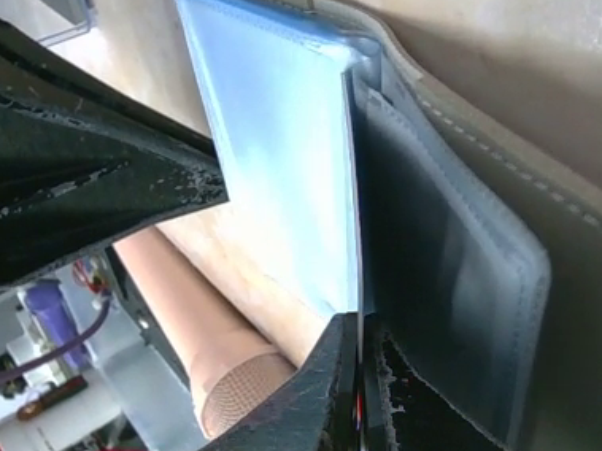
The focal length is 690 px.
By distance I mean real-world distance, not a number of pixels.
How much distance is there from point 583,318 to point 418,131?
44 millimetres

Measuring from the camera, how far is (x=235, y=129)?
190mm

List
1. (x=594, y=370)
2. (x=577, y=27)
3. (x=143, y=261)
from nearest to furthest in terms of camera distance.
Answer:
(x=577, y=27) < (x=594, y=370) < (x=143, y=261)

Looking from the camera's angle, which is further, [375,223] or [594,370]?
[375,223]

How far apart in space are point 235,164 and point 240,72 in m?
0.038

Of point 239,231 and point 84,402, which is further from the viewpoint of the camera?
point 84,402

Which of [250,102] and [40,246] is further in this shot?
[40,246]

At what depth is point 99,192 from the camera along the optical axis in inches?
8.09

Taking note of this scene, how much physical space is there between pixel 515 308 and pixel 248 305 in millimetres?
187

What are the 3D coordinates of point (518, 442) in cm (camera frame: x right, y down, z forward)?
(4.4, 4.4, 13.5)

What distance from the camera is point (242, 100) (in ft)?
0.584

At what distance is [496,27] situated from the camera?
10.7 centimetres

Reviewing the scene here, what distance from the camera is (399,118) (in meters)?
0.125

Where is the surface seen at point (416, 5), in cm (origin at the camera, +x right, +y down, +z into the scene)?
(2.1, -3.9, 12.0)

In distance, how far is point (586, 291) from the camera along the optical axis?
10.9 cm

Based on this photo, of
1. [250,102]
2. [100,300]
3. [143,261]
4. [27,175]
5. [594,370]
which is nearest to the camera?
[594,370]

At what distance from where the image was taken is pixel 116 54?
0.927ft

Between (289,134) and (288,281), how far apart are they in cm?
6.6

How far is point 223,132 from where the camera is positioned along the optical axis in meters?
0.199

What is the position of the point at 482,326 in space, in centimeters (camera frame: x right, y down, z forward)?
(3.4, 1.9, 12.5)

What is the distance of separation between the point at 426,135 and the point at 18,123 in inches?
4.42

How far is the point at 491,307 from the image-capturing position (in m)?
0.121

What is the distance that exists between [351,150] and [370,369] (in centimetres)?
4.9
